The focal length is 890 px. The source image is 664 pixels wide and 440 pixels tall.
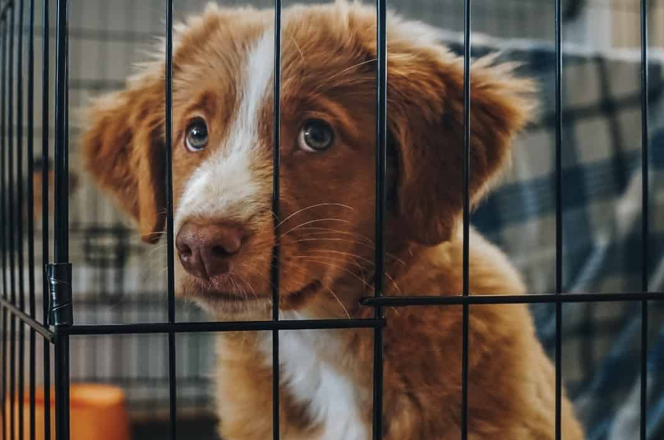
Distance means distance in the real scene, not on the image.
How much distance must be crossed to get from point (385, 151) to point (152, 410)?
1.74 metres

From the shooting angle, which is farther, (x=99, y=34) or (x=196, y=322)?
(x=99, y=34)

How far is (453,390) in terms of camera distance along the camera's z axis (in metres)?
0.87

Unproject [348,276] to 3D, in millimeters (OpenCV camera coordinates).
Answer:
(16, 55, 872)

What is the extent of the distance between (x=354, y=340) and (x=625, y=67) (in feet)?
4.04

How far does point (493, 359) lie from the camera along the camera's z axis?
35.4 inches

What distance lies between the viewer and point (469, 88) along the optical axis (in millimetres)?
862

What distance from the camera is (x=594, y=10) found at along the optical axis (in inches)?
117

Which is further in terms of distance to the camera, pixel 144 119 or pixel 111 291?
pixel 111 291

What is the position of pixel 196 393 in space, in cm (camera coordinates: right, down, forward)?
(-36, 46, 236)

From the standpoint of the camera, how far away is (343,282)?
873 millimetres

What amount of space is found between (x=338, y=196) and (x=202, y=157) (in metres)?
0.13

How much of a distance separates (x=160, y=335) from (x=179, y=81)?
164 centimetres

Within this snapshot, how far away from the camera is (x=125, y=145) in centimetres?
97

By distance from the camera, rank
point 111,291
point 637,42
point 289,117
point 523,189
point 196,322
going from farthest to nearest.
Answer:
point 637,42, point 111,291, point 523,189, point 289,117, point 196,322

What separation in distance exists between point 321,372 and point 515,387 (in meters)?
0.20

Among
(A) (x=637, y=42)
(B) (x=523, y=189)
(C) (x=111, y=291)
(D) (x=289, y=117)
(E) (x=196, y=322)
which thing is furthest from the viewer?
(A) (x=637, y=42)

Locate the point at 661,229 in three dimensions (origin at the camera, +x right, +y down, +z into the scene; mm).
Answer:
(699, 20, 1900)

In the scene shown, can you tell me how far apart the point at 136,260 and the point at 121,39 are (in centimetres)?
62

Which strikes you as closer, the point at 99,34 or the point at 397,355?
the point at 397,355

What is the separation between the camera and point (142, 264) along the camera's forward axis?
6.09ft

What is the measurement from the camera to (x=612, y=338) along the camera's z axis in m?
1.86

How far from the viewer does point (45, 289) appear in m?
0.72
